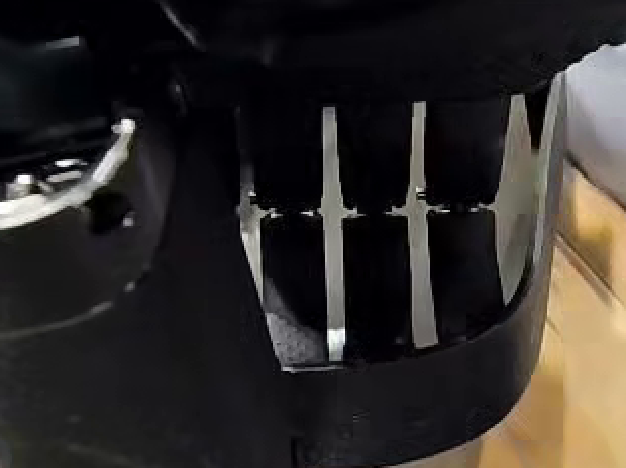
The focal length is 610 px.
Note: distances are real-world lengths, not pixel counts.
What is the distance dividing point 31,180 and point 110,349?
0.02m

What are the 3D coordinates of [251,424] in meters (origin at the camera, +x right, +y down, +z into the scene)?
(-0.008, 0.024, 0.075)

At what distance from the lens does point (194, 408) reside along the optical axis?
0.225 ft

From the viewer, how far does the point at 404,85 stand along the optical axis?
0.07 meters

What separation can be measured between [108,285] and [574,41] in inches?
2.06

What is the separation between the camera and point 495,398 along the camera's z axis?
0.11 metres

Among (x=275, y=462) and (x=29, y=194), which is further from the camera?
(x=275, y=462)

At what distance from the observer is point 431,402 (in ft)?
0.34

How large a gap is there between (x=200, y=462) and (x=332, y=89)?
0.05m

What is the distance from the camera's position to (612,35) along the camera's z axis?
0.06 m

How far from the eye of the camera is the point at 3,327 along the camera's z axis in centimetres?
5.9

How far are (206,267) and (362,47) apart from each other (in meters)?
0.03

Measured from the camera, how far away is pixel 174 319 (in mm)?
63

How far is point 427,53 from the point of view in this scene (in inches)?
2.47

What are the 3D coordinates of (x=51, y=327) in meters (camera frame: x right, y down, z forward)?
(-0.025, 0.009, 0.059)

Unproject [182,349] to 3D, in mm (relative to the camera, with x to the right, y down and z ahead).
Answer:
(-14, 12, 64)

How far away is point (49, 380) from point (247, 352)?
22mm

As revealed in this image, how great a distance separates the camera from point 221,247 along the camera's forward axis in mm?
67
